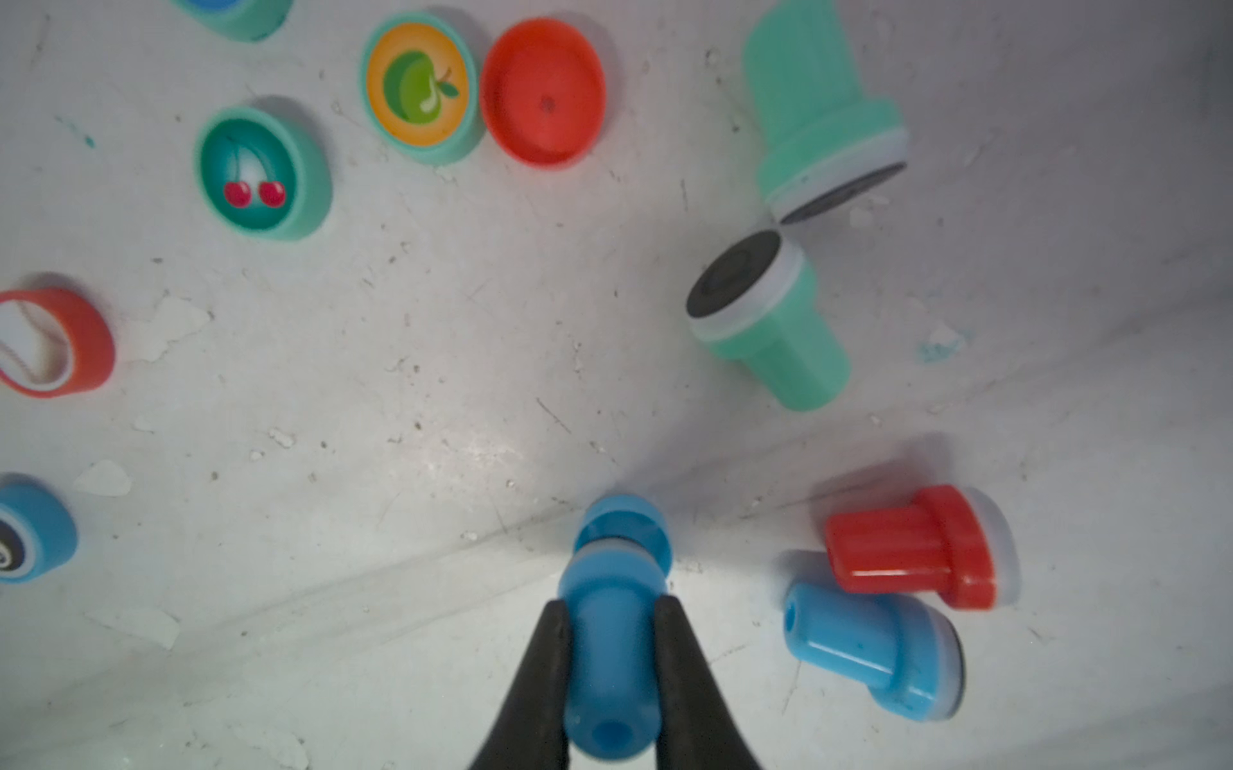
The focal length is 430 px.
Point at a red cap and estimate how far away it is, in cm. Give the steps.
Pixel: (541, 81)
Edges: (480, 93), (605, 93)
Apparent size = 605 - 480 = 125 px
Real size ~ 2.7 cm
Distance from the camera = focal length * real size / apparent size = 430 * 2.7 / 125 = 9.3 cm
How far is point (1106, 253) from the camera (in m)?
0.10
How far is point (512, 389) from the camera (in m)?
0.11
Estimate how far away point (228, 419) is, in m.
0.12
